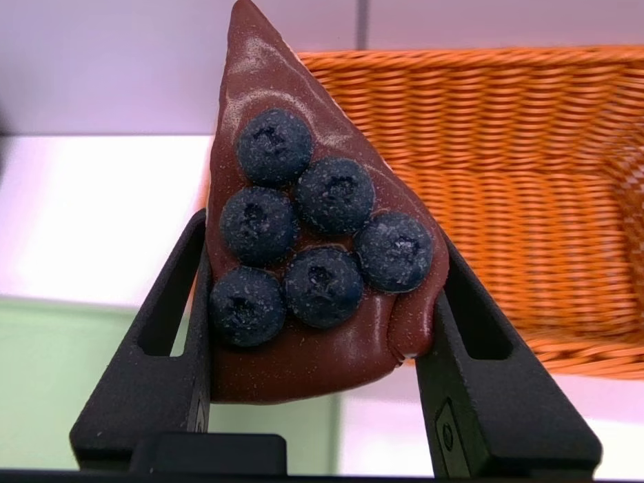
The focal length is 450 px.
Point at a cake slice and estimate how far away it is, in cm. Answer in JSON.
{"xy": [327, 249], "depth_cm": 9.1}
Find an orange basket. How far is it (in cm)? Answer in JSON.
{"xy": [541, 140], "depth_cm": 30.5}
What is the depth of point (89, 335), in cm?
32.6
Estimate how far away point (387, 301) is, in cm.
9.4
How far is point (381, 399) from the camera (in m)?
0.280
